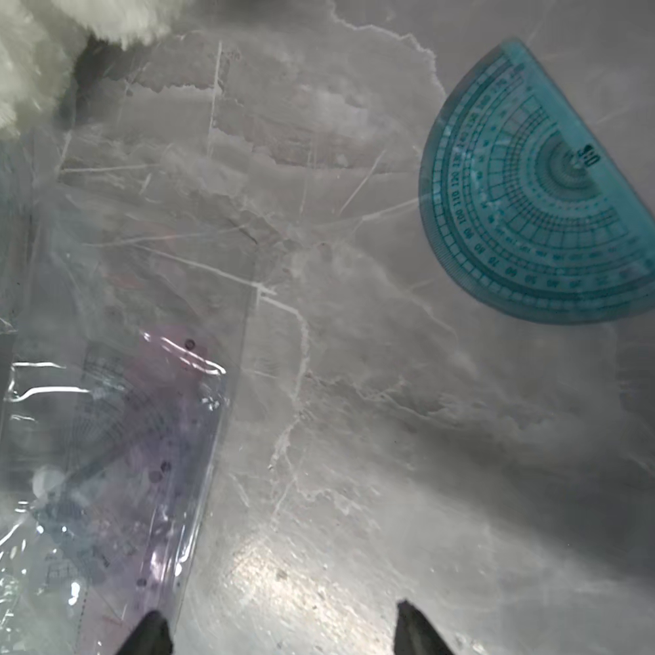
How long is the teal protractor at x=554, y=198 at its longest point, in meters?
0.092 m
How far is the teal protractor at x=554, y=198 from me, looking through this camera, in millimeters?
148 mm
